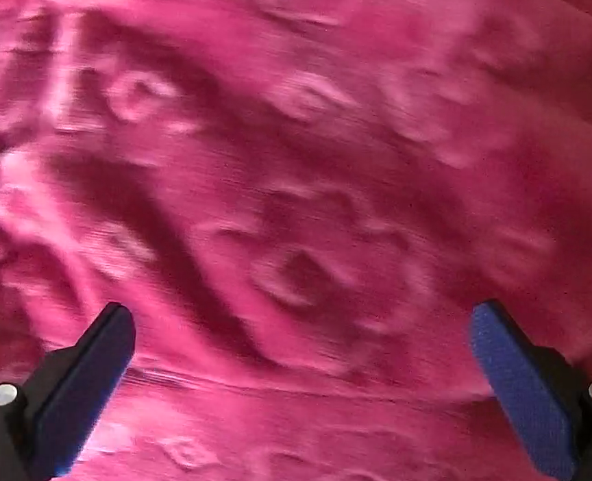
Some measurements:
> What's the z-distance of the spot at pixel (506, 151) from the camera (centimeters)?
14.6 centimeters.
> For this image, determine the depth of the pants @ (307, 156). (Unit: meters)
0.171 meters.
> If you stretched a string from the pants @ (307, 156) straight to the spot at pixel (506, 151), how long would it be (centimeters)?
7.9 centimeters.
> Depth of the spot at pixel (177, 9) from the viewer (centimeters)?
19.0 centimeters.
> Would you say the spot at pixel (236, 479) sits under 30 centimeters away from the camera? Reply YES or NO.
YES.
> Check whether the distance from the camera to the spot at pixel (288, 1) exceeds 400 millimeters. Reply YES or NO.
NO.
